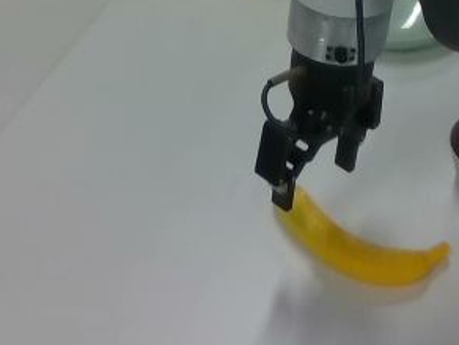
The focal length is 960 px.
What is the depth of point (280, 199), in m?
0.89
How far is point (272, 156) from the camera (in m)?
0.85
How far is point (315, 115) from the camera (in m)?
0.85
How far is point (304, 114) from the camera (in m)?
0.85
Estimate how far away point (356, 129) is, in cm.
90.8
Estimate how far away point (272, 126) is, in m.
0.84
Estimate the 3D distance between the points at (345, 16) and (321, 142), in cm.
14.4
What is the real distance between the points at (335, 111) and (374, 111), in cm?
10.2
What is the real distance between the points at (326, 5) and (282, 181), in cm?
18.0
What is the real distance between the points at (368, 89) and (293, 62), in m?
0.07
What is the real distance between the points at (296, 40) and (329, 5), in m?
0.05
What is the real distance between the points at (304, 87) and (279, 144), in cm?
5.4
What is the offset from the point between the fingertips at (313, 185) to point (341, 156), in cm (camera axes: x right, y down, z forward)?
3.0, -2.5, 2.0
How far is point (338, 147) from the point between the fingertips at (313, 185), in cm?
4.8
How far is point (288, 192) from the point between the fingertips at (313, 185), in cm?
5.6
